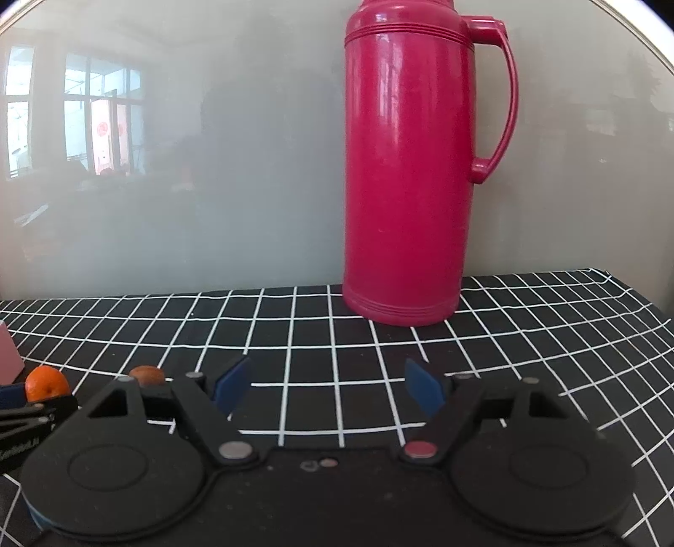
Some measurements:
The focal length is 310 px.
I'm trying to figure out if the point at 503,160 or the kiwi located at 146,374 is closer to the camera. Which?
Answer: the kiwi located at 146,374
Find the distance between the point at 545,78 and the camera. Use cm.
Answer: approximately 29.2 cm
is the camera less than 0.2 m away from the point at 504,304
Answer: no
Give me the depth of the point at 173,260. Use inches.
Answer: approximately 14.7 in
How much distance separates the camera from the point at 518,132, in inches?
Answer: approximately 13.0 in
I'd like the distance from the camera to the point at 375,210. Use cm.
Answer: approximately 27.5 cm
